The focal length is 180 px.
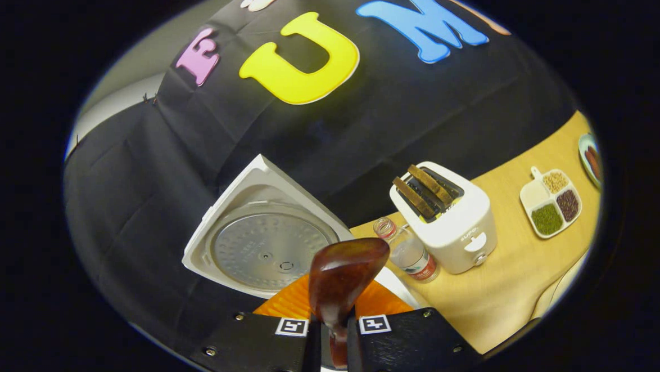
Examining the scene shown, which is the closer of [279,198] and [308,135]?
[279,198]

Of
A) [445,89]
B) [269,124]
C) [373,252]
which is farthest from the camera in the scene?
[269,124]

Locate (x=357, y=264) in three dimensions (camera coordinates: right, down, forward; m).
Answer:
(0.010, 0.034, 0.063)

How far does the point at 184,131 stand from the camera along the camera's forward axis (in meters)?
0.52

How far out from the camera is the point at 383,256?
0.07 meters

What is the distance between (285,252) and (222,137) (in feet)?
1.77

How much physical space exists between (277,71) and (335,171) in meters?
0.39

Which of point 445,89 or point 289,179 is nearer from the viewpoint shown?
point 289,179

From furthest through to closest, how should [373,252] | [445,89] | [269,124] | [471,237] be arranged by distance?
[269,124], [445,89], [471,237], [373,252]

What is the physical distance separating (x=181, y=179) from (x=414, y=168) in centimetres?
77.7

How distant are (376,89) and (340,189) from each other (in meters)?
0.36

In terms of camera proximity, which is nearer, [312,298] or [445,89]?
[312,298]

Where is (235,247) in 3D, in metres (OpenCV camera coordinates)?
(-0.112, 0.081, 0.184)

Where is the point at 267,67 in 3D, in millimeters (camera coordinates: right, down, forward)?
(-179, -390, 397)

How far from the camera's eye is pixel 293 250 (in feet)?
0.70

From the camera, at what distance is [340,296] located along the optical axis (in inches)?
2.66

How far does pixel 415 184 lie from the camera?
29.6 centimetres

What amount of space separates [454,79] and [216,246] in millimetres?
633

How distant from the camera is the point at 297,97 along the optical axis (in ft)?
1.43

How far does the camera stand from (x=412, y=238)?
23.2 centimetres

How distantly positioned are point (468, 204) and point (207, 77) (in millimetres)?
845

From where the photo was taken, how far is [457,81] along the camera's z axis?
1.029 feet

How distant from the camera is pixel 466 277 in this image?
22.9cm
